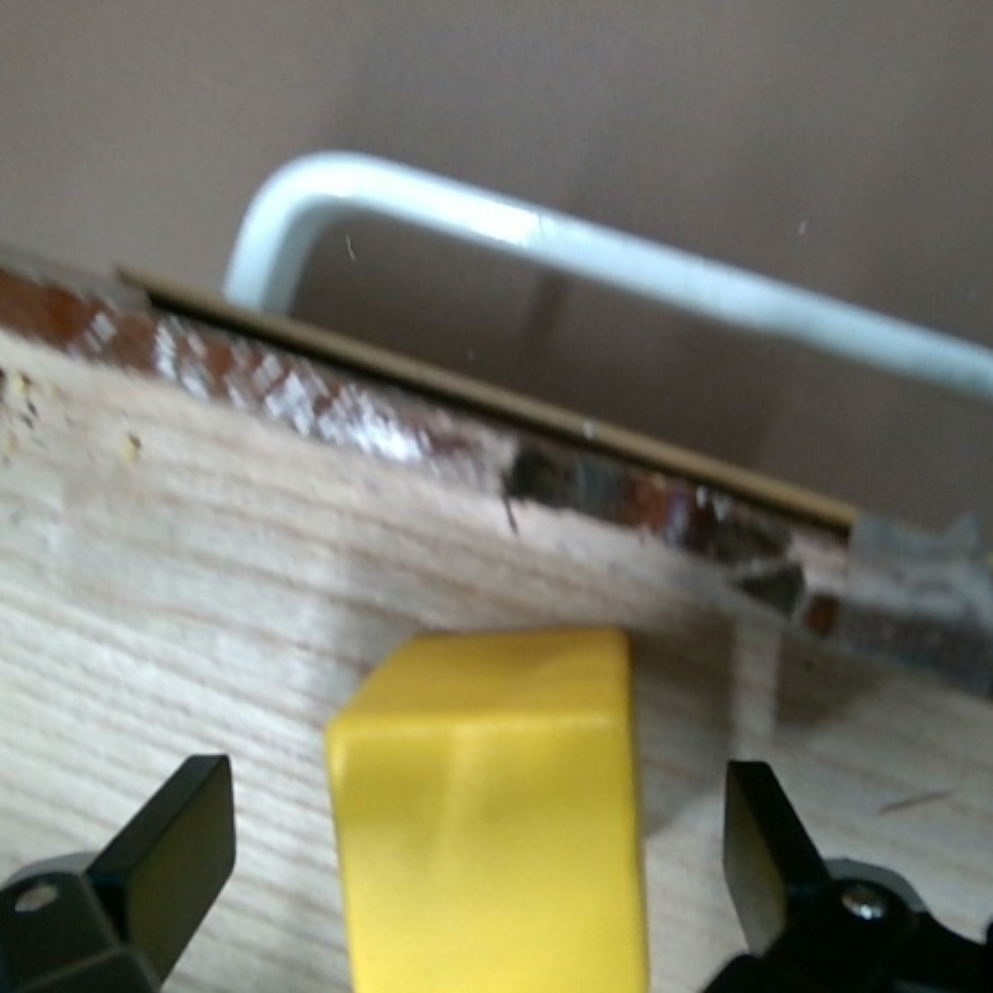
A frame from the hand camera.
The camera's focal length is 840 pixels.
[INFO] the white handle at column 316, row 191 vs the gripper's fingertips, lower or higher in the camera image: higher
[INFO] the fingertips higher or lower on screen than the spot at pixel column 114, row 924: higher
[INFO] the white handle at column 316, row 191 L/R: left
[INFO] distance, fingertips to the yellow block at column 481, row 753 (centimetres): 3.9
